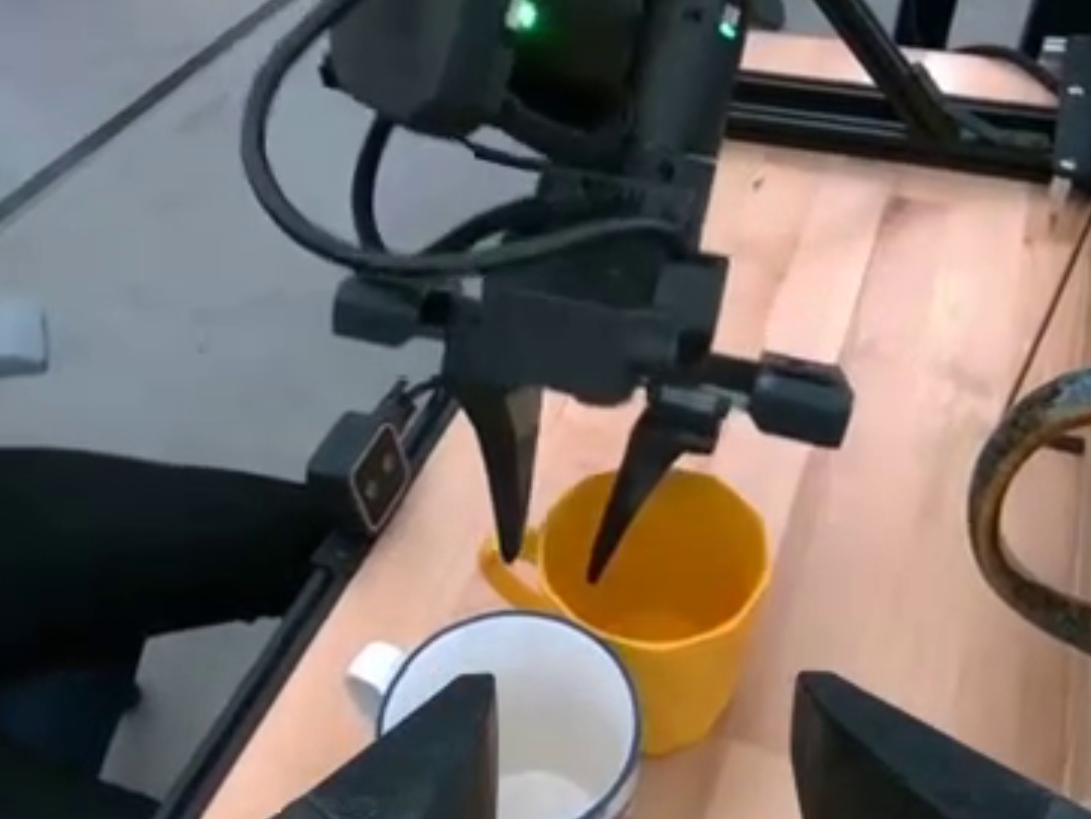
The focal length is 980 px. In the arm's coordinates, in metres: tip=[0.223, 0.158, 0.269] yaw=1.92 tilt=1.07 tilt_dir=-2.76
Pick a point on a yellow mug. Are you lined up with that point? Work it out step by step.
Yellow mug: at (654, 605)
Going straight down, the gripper lands: below the picture
Offset right in the picture ≈ 0.012 m
Offset up in the picture ≈ 0.204 m
Picture right, in the arm's axes = (cos(yaw), sin(yaw)) = (cos(1.92), sin(1.92)) = (-0.342, 0.940)
Picture up, in the arm's axes = (-sin(yaw), cos(yaw)) = (-0.940, -0.342)
Move = offset right × picture right + offset up × picture up = 0.012 × (-0.342, 0.940) + 0.204 × (-0.940, -0.342) = (-0.196, -0.058) m
Goal = tip + move = (0.223, 0.158) + (-0.196, -0.058) = (0.027, 0.100) m
Length of the move = √((-0.196)² + (-0.058)²) = 0.204 m
Lined up (within 0.02 m)? 0.204 ≥ 0.02, so no
